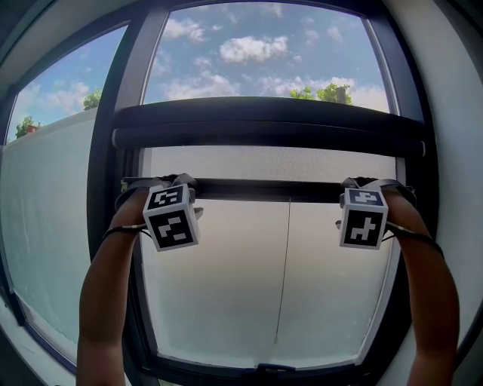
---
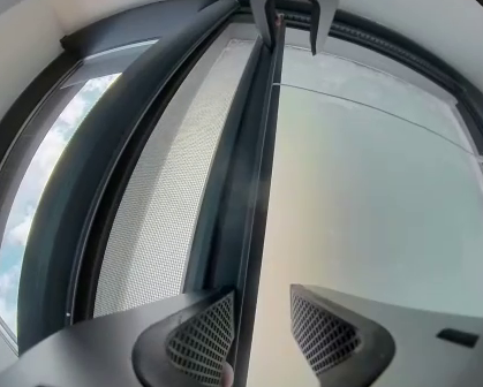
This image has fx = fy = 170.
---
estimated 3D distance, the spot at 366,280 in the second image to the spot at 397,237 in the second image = 0.079m
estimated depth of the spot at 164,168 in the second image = 0.225m
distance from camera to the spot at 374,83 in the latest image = 0.326m
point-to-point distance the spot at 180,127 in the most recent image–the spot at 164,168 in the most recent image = 0.075m
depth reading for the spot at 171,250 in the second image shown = 0.183m
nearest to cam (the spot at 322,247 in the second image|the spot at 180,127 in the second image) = the spot at 322,247 in the second image
